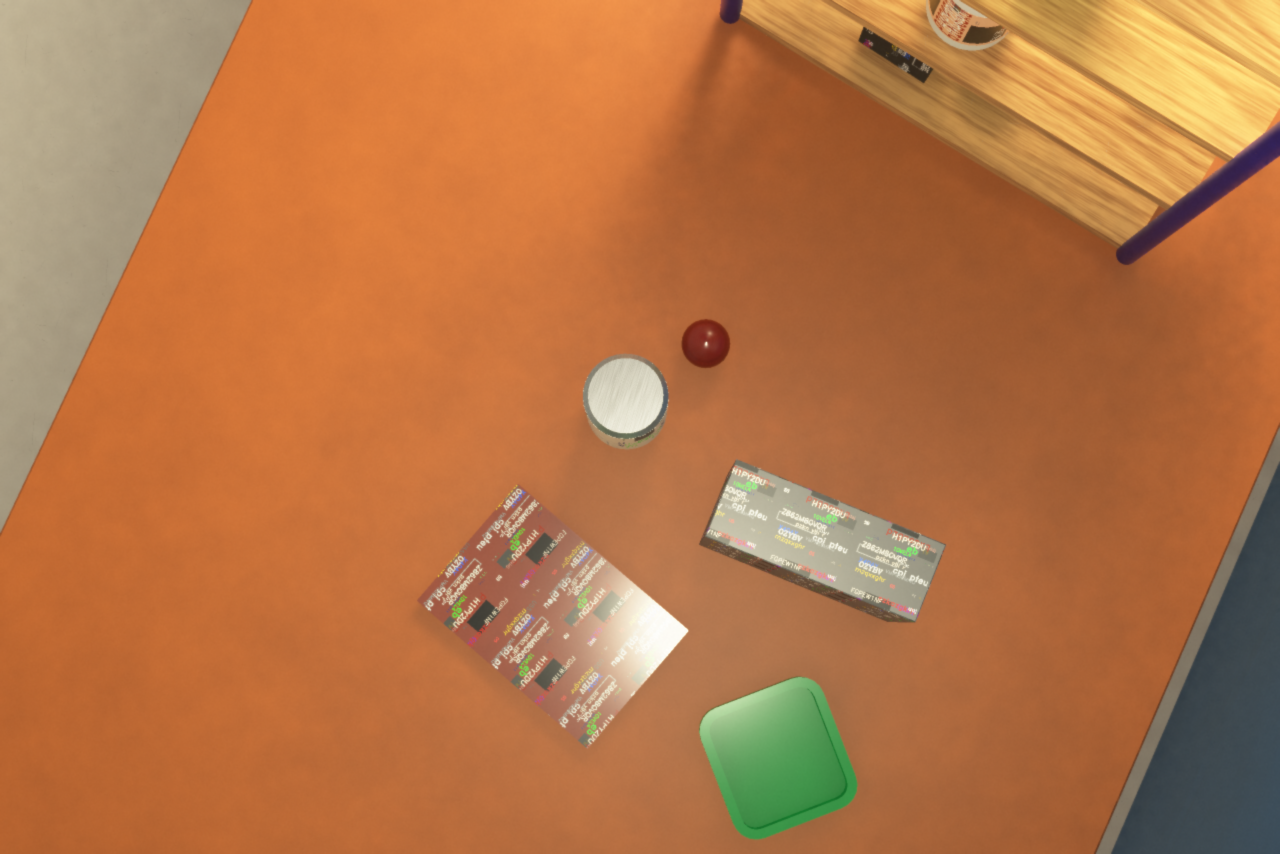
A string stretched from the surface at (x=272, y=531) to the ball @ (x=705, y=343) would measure 0.4m.
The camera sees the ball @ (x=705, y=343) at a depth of 1.9m.
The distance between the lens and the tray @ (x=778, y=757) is 1.9m.
